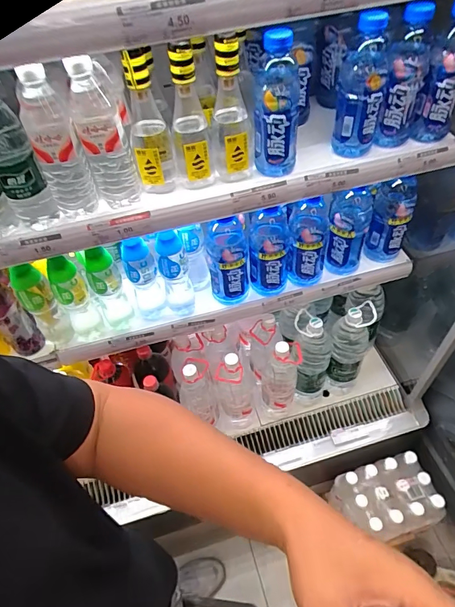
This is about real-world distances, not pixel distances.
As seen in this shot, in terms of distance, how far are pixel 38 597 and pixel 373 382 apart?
109.2 cm

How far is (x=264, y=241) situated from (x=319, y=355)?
41.8 centimetres

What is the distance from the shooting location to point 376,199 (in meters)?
0.881

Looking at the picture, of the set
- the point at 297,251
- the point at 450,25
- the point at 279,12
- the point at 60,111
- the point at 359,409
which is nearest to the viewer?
the point at 279,12

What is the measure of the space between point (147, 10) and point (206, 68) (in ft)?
0.830

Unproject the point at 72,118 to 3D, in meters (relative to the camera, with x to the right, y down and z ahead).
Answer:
(-0.215, -0.257, 0.549)

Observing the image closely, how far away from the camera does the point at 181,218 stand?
669mm

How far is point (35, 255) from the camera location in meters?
0.646

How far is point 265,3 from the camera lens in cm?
47.0

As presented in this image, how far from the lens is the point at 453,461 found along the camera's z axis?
112.3 cm

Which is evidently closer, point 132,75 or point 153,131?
point 132,75

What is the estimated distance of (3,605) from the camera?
235 millimetres

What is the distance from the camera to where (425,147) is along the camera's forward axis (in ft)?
2.386

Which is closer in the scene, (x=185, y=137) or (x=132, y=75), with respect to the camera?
(x=132, y=75)

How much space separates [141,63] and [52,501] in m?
0.561

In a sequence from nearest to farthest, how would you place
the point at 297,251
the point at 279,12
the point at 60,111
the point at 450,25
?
the point at 279,12 → the point at 60,111 → the point at 450,25 → the point at 297,251

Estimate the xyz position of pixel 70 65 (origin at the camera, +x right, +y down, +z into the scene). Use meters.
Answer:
(-0.191, -0.290, 0.482)

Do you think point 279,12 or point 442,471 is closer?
point 279,12

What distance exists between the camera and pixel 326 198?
84.1cm

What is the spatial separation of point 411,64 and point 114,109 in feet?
1.562

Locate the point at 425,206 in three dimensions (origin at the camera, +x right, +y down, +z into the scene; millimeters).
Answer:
(444, -216, 888)

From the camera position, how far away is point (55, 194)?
0.623m

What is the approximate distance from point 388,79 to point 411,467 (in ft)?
3.245
